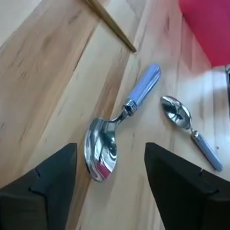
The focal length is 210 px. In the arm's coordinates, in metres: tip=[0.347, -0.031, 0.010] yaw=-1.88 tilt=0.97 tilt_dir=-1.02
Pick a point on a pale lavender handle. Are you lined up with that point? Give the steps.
Pale lavender handle: at (146, 86)
Where the gripper would land if lowered vertically: (82, 157)
Error right in the image ≈ 0.072 m
Error up in the image ≈ 0.072 m
Image right, in the arm's axes = (cos(yaw), sin(yaw)) = (cos(-1.88), sin(-1.88)) = (-0.304, -0.953)
Image up, in the arm's axes = (-sin(yaw), cos(yaw)) = (0.953, -0.304)
Move = error right × image right + error up × image up = 0.072 × (-0.304, -0.953) + 0.072 × (0.953, -0.304) = (0.047, -0.091) m
New position = tip + move = (0.347, -0.031) + (0.047, -0.091) = (0.394, -0.122) m
Distance to move = √(0.047² + (-0.091)²) = 0.102 m
Lined up (within 0.02 m)? 0.102 ≥ 0.02, so no
